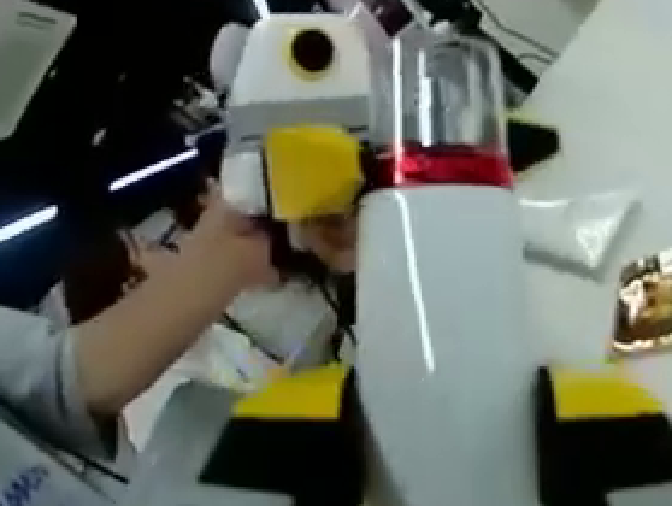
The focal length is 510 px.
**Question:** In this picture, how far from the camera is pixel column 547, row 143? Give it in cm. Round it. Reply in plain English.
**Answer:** Measured from the camera, pixel column 547, row 143 is 19 cm away.

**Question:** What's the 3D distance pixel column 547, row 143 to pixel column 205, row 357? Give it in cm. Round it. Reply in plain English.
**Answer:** From pixel column 547, row 143 to pixel column 205, row 357 it is 91 cm.

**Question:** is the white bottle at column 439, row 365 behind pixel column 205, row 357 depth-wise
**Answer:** No

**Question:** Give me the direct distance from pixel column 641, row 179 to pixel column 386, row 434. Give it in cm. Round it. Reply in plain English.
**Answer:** The distance of pixel column 641, row 179 from pixel column 386, row 434 is about 28 cm.

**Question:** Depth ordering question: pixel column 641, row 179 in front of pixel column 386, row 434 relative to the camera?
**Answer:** No

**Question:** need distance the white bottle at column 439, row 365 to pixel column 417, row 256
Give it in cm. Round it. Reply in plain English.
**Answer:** Pixel column 417, row 256 lies at a distance from the white bottle at column 439, row 365 of about 2 cm.

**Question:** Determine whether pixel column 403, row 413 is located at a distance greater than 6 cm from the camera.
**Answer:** Yes

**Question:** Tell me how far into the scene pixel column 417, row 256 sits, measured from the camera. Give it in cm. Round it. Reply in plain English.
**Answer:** Looking through the camera, pixel column 417, row 256 is about 10 cm away.

